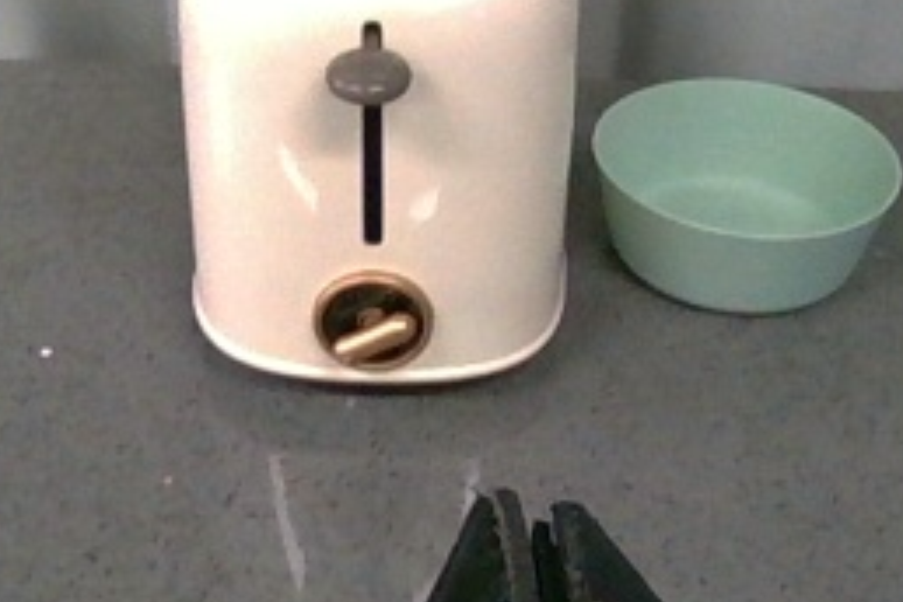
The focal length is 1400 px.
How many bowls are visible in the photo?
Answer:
There is one bowl visible.
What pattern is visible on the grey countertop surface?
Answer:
The countertop has a pattern of fine dark speckles.
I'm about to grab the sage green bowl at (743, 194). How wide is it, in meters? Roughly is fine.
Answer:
0.11 metres
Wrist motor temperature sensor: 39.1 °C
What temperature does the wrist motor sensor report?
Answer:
39.1 °C
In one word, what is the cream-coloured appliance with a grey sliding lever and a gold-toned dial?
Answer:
Toaster
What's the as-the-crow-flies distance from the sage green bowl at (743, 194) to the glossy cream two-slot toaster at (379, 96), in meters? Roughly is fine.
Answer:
0.26 metres
